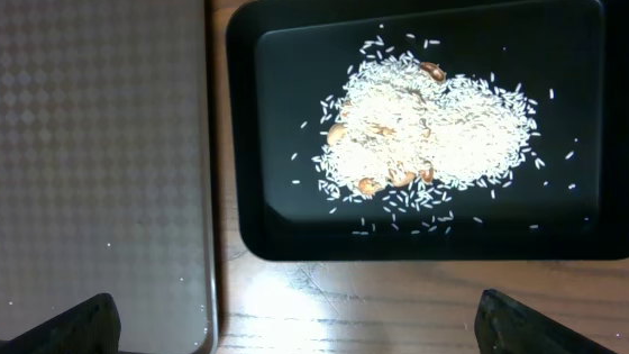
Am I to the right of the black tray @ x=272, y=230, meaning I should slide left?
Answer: Yes.
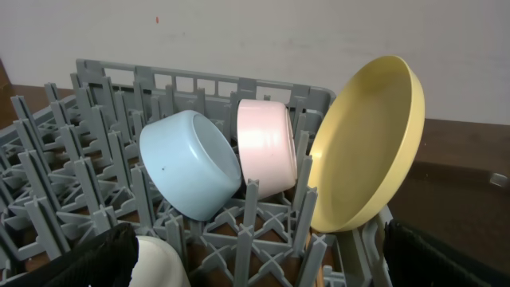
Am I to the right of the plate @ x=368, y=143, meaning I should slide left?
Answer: No.
